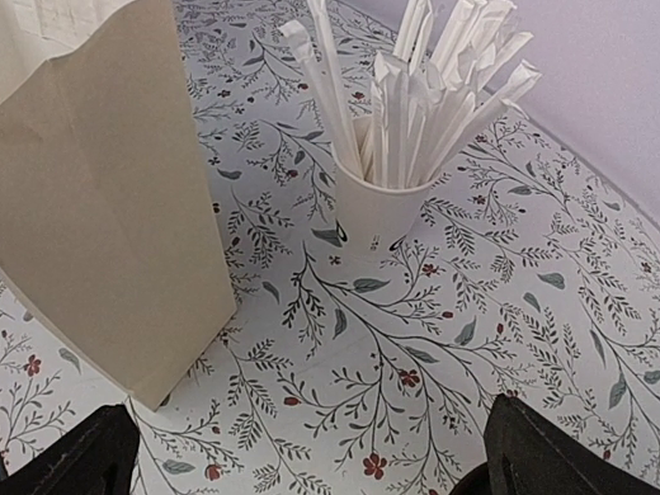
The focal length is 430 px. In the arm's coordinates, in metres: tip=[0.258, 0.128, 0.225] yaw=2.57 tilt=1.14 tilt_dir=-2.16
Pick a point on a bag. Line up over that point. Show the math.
Bag: at (61, 137)
Going straight down, the gripper lands at: (296, 487)
Gap right in the image ≈ -0.084 m
Gap up in the image ≈ 0.086 m
Image right, in the arm's axes = (cos(yaw), sin(yaw)) = (cos(2.57), sin(2.57)) = (-0.841, 0.541)
Image up, in the arm's axes = (-sin(yaw), cos(yaw)) = (-0.541, -0.841)
Move = gap right × image right + gap up × image up = -0.084 × (-0.841, 0.541) + 0.086 × (-0.541, -0.841) = (0.024, -0.118) m
Goal = tip + move = (0.258, 0.128) + (0.024, -0.118) = (0.282, 0.010) m
Distance to move = √(0.024² + (-0.118)²) = 0.120 m
Lined up to begin with (within 0.02 m)? 0.120 ≥ 0.02, so no
